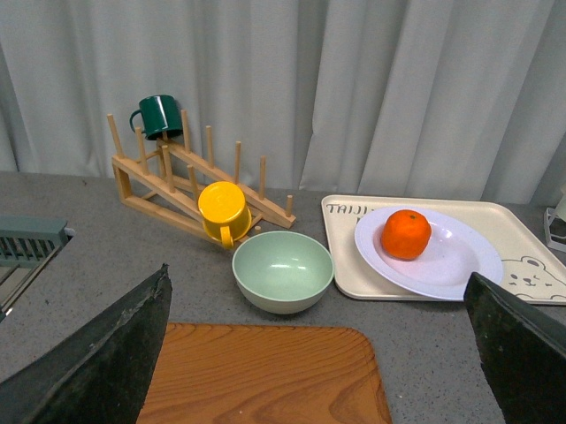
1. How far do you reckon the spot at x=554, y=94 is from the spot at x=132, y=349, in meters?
0.812 m
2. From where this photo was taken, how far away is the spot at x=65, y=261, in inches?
20.9 in
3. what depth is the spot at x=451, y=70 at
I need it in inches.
24.2 in
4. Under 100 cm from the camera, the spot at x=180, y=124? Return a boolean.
true
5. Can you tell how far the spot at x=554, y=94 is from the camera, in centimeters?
63.9 cm
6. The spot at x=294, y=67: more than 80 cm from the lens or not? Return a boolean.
false
